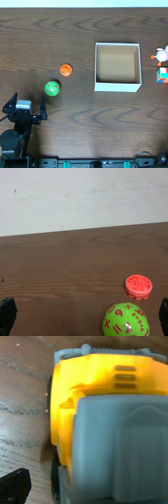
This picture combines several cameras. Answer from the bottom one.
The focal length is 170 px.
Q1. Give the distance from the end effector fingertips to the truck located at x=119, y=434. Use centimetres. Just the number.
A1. 6.0

